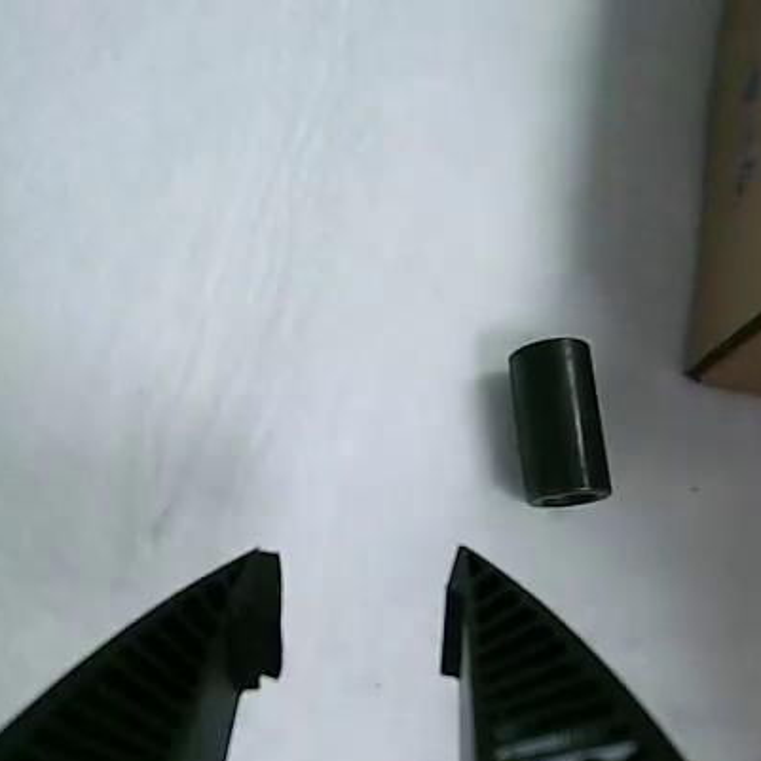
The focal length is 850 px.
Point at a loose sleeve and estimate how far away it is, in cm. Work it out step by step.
Pixel: (560, 424)
Opposite edges: (512, 430), (601, 416)
Apparent span = sqrt((601 - 512)^2 + (430 - 416)^2) = 90 px
Real span: about 1.9 cm
Distance from the camera = focal length * real span / apparent span = 850 * 1.9 / 90 = 17.9 cm
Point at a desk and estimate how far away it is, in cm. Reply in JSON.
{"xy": [2, 285], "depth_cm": 21.2}
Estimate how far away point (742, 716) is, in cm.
18.5
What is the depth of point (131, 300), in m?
0.212
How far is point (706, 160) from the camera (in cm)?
22.3
